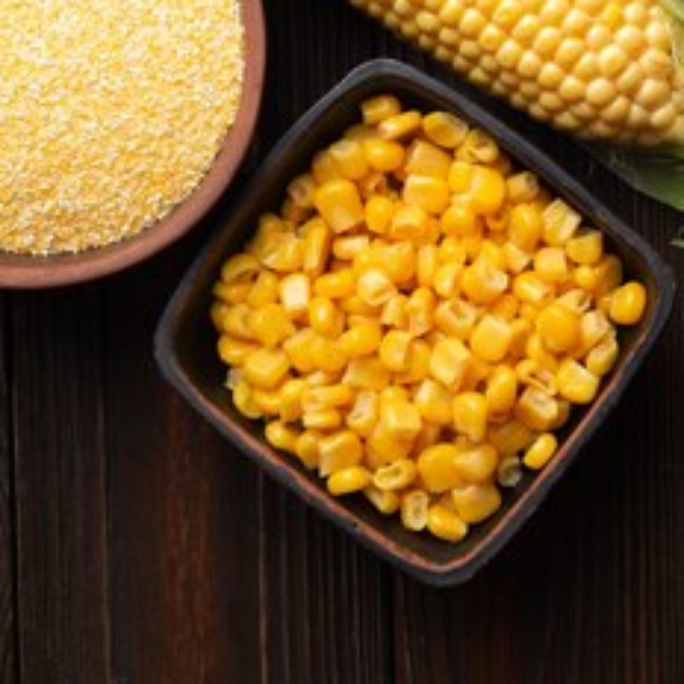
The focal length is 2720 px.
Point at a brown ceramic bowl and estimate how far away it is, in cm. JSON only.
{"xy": [281, 467], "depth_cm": 60.7}
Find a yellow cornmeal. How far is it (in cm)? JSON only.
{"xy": [39, 51], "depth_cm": 60.9}
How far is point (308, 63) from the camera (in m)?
0.653
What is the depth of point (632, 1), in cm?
62.2
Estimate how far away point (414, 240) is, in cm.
62.4
